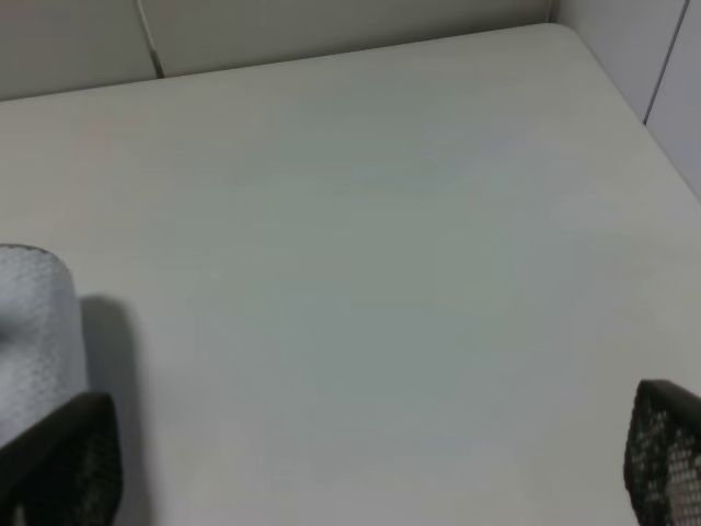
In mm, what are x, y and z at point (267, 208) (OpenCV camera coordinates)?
(-68, -45, 530)

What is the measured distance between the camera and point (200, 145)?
0.584 metres

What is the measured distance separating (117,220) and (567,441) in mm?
365

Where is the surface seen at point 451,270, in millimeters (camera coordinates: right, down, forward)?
(71, 4, 482)

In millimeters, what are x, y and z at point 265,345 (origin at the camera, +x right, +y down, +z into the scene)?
(-59, 54, 446)

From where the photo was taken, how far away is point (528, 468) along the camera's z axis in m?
0.385

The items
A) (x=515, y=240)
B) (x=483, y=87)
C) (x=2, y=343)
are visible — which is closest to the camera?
(x=2, y=343)

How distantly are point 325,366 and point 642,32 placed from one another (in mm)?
388

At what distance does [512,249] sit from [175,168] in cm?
28.5

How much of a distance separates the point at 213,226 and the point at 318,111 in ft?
0.530

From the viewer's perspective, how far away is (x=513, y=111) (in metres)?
0.599

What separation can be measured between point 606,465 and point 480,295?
13.6 centimetres

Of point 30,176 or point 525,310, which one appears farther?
point 30,176

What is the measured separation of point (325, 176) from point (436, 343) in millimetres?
184

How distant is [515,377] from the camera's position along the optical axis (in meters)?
0.424

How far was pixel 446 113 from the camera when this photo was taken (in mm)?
600

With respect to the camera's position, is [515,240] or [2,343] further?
[515,240]

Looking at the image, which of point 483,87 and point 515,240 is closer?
point 515,240

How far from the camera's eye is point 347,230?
1.678 feet

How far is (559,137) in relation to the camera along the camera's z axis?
572mm

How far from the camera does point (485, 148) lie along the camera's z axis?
0.567m

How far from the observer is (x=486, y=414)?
1.338 ft

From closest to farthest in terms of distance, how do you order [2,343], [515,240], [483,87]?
1. [2,343]
2. [515,240]
3. [483,87]
